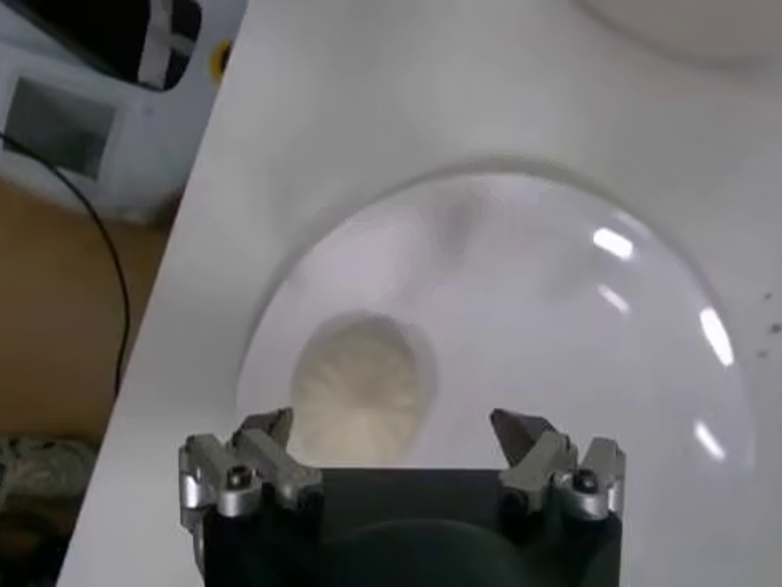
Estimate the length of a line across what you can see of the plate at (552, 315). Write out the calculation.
Actual size ≈ 30.6 cm
Edge pixels: (307, 253), (754, 452)
Size in the image = sqrt((754 - 307)^2 + (452 - 253)^2) = 489 px
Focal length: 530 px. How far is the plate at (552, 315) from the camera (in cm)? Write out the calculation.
Distance from the camera = focal length * actual size / size in the image = 530 * 30.6 / 489 = 33.2 cm
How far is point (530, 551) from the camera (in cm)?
13.4
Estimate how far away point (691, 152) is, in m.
0.358
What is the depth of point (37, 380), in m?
1.051
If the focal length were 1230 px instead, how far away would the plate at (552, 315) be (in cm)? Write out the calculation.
Distance from the camera = focal length * actual size / size in the image = 1230 * 30.6 / 489 = 77.0 cm
